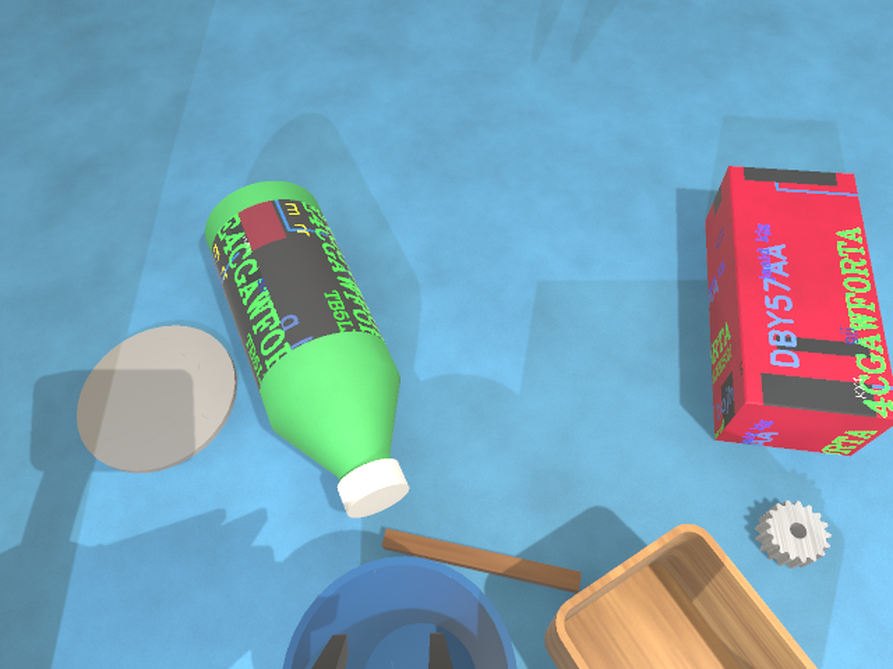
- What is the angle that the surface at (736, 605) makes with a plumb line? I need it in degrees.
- approx. 0°
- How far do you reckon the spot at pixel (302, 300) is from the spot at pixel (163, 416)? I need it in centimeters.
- approx. 11 cm
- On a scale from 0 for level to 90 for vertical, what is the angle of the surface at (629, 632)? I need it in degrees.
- approx. 0°
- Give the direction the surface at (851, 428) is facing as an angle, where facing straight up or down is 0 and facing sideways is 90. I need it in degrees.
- approx. 90°
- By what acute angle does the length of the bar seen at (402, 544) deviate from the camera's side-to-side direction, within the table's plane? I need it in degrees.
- approx. 13°
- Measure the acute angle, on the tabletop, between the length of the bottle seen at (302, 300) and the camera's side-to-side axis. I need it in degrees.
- approx. 65°
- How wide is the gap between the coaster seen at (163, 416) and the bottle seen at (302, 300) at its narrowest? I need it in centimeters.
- approx. 2 cm
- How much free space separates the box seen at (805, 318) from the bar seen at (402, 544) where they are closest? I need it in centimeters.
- approx. 10 cm
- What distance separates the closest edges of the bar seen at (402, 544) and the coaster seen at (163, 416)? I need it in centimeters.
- approx. 11 cm
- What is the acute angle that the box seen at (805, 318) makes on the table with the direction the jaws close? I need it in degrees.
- approx. 80°
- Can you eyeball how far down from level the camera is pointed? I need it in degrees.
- approx. 60°
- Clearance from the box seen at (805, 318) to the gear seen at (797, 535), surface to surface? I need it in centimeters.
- approx. 3 cm
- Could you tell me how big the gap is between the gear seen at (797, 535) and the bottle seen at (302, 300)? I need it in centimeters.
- approx. 16 cm
